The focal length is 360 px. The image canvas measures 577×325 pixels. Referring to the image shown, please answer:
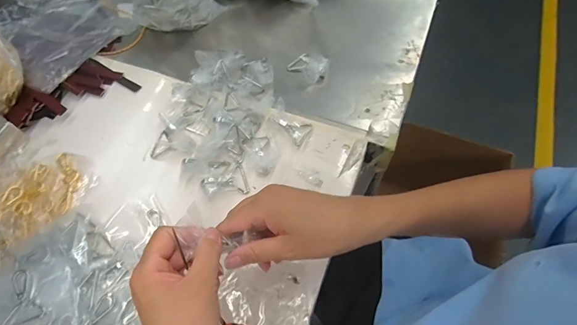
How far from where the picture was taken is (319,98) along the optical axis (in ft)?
1.92

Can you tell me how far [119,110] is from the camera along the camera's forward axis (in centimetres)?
55.3

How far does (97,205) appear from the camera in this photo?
0.47 metres

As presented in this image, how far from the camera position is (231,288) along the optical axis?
0.42m

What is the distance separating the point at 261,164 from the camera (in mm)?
492

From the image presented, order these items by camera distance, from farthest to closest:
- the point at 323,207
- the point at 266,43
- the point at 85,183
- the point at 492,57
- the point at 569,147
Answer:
the point at 569,147, the point at 492,57, the point at 266,43, the point at 85,183, the point at 323,207

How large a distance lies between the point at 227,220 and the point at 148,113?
0.28 meters

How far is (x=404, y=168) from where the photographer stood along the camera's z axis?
3.827 feet

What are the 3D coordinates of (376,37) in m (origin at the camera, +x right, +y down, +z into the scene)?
(0.153, -0.219, 0.652)

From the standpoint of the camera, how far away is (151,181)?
19.65 inches

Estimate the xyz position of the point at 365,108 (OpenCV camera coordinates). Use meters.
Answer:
(0.117, -0.083, 0.565)

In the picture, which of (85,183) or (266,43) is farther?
(266,43)

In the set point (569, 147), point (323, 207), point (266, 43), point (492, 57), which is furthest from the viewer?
point (569, 147)

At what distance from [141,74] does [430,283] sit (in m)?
0.54

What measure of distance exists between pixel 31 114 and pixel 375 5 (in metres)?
0.63

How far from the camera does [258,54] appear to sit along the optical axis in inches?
33.89

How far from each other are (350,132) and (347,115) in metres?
0.04

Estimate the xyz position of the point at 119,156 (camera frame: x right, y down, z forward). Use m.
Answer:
(-0.253, -0.009, 0.515)

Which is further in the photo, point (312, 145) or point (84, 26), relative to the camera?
point (84, 26)

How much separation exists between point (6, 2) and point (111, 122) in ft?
1.09

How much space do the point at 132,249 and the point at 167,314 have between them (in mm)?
175

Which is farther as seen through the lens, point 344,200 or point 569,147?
point 569,147

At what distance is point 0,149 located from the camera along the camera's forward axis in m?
0.50
